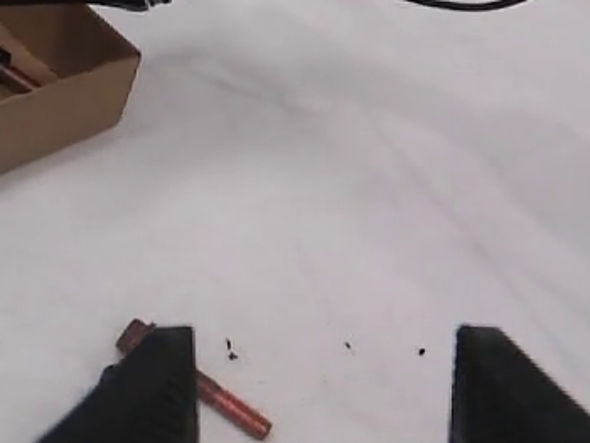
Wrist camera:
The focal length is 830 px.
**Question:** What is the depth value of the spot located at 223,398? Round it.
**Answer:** 0.35 m

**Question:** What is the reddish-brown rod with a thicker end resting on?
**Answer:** It is resting on a white, fabric-like surface.

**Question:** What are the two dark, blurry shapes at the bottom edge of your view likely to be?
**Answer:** Your gripper's fingers

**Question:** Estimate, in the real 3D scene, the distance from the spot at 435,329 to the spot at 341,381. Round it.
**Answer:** 0.07 m

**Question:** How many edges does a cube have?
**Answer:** A cube has twelve edges.

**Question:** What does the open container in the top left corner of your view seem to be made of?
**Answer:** Brown cardboard

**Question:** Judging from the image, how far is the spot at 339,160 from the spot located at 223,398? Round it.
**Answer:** 0.19 m

